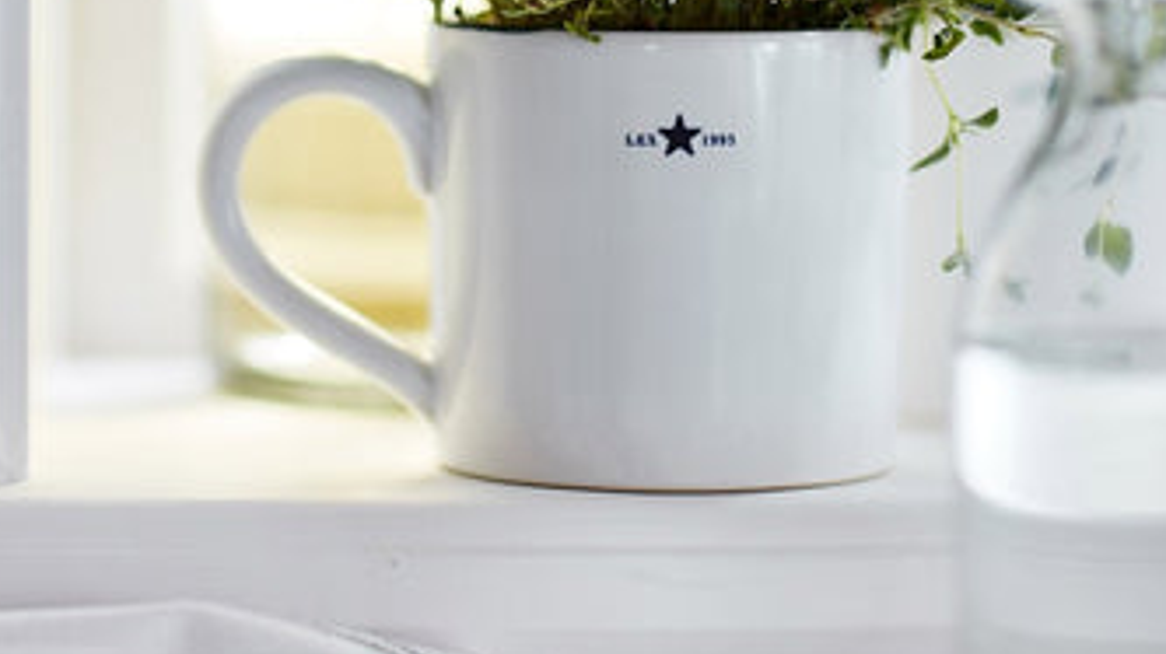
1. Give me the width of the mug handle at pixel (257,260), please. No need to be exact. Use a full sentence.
The mug handle at pixel (257,260) is approximately 4 cm in width.
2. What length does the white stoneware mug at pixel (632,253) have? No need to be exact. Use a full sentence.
In the real world, the longest dimension of the white stoneware mug at pixel (632,253) is about 12 cm.
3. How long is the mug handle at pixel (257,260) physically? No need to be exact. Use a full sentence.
In the real world, the longest dimension of the mug handle at pixel (257,260) is about 7 cm.
